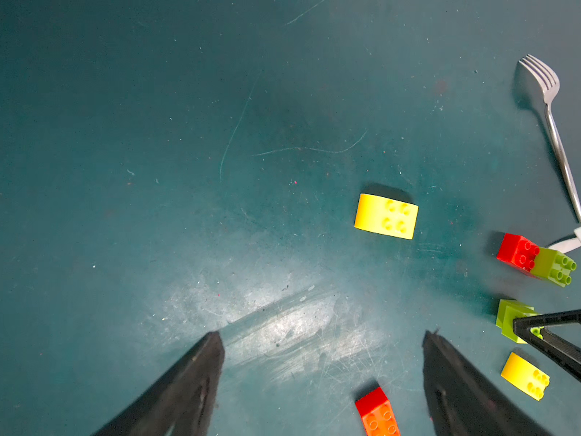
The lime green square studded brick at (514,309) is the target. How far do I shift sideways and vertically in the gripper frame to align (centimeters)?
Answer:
21.8 centimeters right, 13.4 centimeters down.
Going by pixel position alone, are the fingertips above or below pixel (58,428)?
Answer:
Above.
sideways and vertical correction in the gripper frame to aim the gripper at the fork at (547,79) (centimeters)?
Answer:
25.5 centimeters right, 8.7 centimeters up.
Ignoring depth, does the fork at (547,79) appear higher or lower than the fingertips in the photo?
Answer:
Higher.
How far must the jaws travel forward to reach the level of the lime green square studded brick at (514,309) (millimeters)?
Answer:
Approx. 140 millimeters.
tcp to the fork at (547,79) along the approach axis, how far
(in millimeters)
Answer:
Approx. 249 millimeters.
